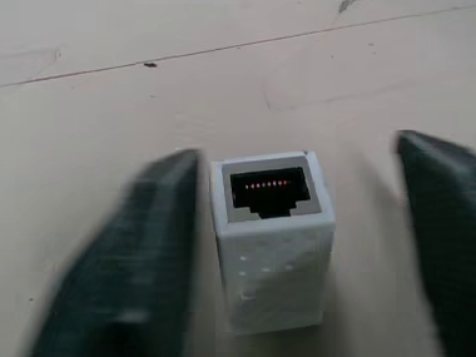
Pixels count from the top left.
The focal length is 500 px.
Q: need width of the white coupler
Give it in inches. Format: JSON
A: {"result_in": 0.8}
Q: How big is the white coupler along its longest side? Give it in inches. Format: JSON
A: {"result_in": 1.3}
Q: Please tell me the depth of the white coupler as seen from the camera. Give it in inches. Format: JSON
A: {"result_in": 3.2}
